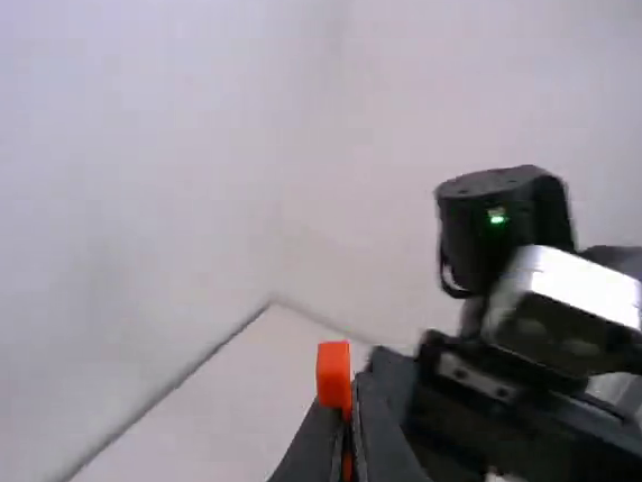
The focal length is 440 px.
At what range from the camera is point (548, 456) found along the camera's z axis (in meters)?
0.177

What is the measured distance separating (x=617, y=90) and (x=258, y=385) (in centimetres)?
82.6

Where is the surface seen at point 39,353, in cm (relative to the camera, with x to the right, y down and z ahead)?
(-29.4, 11.8, 47.2)

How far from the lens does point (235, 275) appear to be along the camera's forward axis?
85.1 cm

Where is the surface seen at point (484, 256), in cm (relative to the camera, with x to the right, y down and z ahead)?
(8.9, 0.9, 23.3)

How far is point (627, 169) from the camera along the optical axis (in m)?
0.748

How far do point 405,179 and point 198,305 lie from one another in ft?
1.543

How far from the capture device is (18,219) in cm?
40.1

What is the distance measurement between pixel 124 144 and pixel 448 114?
59.6 cm

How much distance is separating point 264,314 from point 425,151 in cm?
52.1

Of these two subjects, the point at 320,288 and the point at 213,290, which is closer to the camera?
the point at 213,290

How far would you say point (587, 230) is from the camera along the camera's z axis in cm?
79.6

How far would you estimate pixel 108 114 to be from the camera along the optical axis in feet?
1.476

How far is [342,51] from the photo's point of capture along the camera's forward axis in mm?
877

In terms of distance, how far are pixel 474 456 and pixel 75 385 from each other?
0.508 meters

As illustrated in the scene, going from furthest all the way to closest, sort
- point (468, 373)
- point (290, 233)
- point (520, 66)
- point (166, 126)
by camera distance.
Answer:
point (290, 233) → point (520, 66) → point (166, 126) → point (468, 373)

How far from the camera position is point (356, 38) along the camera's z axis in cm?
86.2

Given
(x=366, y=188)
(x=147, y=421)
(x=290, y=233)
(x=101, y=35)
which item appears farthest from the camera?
(x=290, y=233)

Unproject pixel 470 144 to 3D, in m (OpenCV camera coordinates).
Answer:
(0.291, -0.187, 0.833)

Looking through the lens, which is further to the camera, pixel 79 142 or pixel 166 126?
pixel 166 126

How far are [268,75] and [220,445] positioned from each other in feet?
1.899

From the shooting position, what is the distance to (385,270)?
960 millimetres

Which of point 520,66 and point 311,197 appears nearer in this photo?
point 520,66
